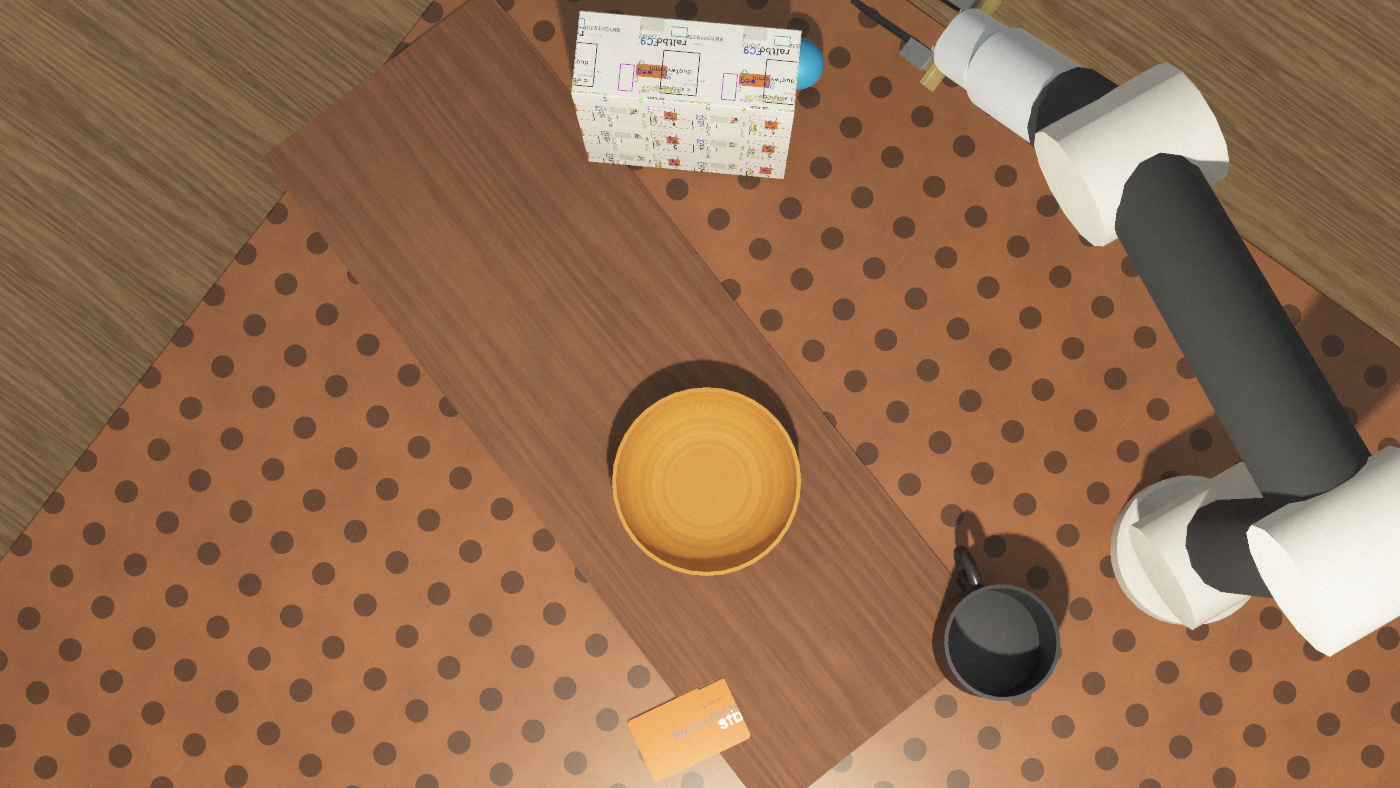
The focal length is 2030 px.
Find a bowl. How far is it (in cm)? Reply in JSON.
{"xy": [706, 481], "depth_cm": 165.8}
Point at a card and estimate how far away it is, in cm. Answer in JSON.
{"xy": [689, 729], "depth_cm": 163.8}
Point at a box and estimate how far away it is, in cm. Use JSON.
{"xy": [685, 93], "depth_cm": 147.8}
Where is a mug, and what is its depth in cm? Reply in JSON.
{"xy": [994, 637], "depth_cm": 164.2}
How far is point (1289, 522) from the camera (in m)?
1.21
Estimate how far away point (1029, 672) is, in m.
1.64
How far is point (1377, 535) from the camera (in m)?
1.19
